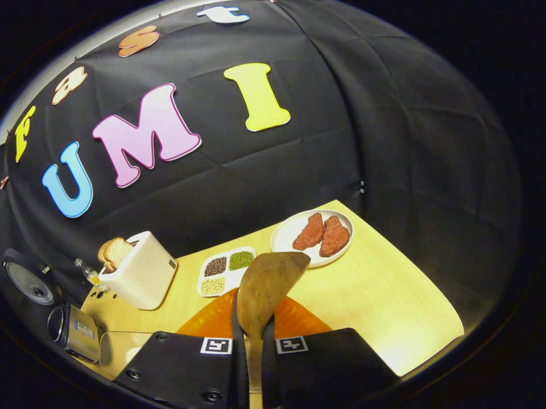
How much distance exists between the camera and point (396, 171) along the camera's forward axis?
627 millimetres

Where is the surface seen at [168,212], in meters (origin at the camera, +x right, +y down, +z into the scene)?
(-0.372, 0.030, 0.572)

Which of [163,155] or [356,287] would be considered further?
[163,155]

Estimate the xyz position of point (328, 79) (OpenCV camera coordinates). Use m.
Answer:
(0.270, -0.626, 0.594)

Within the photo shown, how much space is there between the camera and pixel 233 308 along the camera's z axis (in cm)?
9.9

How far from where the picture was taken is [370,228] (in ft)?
1.307

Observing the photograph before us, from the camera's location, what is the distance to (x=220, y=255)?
1.566 feet

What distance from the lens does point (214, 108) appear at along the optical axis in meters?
0.507

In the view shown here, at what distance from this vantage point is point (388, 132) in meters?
0.570

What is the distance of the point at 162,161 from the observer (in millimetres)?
510

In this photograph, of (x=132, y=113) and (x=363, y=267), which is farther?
(x=132, y=113)

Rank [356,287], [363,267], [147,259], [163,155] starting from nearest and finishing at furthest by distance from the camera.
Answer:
[356,287] → [363,267] → [147,259] → [163,155]

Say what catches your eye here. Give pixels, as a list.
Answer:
- wooden spoon [267, 284]

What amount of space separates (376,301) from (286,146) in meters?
0.600

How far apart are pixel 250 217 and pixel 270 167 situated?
0.223m

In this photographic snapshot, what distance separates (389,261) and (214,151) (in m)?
0.598

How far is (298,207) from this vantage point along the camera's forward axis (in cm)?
73.8

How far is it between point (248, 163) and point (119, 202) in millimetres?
514
